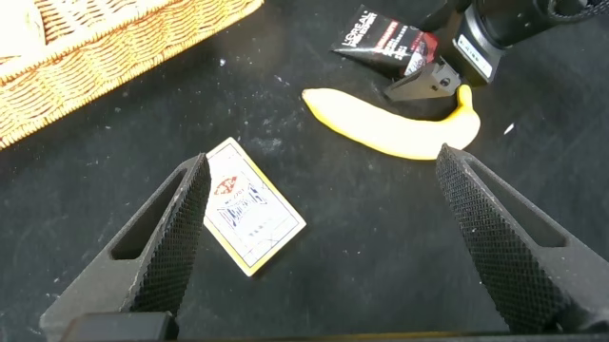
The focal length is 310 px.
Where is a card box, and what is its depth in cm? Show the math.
Pixel: (253, 218)
Opposite edges: (210, 231), (268, 181)
Size in pixels = √((268 - 210)² + (231 - 181)²) = 77 px
Actual size ≈ 5.9 cm
Depth = focal length × actual size / size in pixels = 310 × 5.9 / 77 = 23.8 cm
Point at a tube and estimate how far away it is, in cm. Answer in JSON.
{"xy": [382, 43], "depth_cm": 30.9}
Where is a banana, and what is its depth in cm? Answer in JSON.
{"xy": [390, 123], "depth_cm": 27.8}
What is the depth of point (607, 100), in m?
0.383
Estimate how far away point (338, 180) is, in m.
0.281
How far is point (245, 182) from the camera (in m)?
0.246
